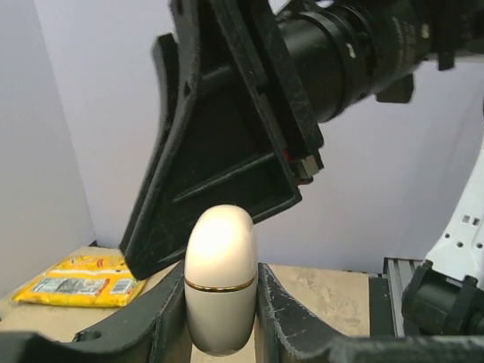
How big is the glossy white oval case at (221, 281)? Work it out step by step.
Physical size ≈ 5.1 cm
Edges: (221, 205), (221, 355)
Size in the image = 355 − 205 = 150 px
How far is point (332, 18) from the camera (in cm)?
17.8
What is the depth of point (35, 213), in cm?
76.0
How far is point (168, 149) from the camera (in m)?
0.15
